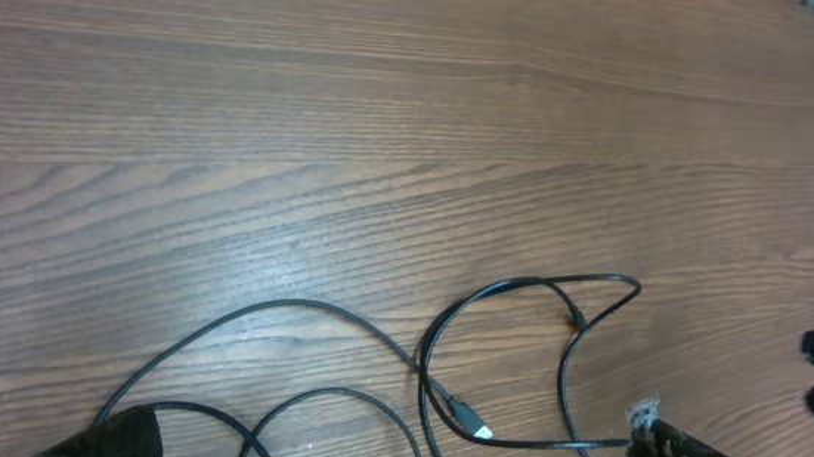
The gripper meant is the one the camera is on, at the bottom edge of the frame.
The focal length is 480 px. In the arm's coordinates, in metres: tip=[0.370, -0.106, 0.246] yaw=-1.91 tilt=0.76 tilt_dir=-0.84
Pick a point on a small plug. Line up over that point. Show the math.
Small plug: pixel (470, 422)
Going straight down, the gripper lands at: (242, 382)
Gap right in the image ≈ 0.175 m
Gap up in the image ≈ -0.032 m
Image right, in the arm's axes = (cos(yaw), sin(yaw)) = (cos(-1.91), sin(-1.91)) = (-0.333, -0.943)
Image up, in the arm's axes = (-sin(yaw), cos(yaw)) = (0.943, -0.333)
Move = gap right · image right + gap up · image up = 0.175 · (-0.333, -0.943) + (-0.032) · (0.943, -0.333) = (-0.088, -0.154) m
Target = tip + move = (0.370, -0.106) + (-0.088, -0.154) = (0.282, -0.260) m
Length of the move = √((-0.088)² + (-0.154)²) = 0.177 m
Lined up already (within 0.02 m)? 0.177 ≥ 0.02, so no
